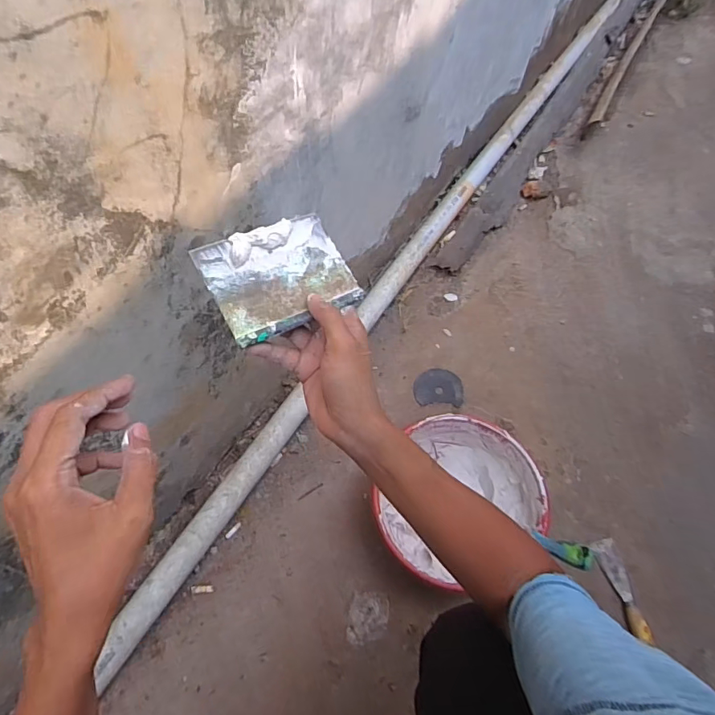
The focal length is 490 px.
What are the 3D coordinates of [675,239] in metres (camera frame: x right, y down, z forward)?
(0.742, -0.275, 1.148)

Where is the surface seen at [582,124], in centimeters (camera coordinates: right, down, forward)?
(61.4, -63.3, 133.8)

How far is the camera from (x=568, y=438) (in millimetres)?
882

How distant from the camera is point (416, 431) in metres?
0.799

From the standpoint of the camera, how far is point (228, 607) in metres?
0.743

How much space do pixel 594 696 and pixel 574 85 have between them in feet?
5.049

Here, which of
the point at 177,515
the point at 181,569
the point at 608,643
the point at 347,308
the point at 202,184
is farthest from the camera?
the point at 177,515

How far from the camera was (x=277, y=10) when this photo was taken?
46.5 centimetres

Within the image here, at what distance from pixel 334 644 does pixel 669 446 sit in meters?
0.674

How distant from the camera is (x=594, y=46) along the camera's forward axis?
1.495 meters

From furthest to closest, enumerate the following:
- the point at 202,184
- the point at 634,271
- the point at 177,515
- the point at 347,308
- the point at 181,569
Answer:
the point at 634,271, the point at 177,515, the point at 181,569, the point at 202,184, the point at 347,308

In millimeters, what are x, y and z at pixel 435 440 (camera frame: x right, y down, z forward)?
(136, 145, 856)

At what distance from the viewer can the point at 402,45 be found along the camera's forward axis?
0.682 metres

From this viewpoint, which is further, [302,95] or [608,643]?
[302,95]

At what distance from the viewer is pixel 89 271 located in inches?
16.83

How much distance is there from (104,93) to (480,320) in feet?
2.581

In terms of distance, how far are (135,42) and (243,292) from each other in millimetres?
198

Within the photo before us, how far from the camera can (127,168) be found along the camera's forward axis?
409mm

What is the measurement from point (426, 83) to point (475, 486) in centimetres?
67.1

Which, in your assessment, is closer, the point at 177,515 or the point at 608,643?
the point at 608,643

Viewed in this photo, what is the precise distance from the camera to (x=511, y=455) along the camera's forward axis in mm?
794

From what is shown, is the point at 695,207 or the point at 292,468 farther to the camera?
the point at 695,207

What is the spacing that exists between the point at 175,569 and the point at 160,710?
182 mm
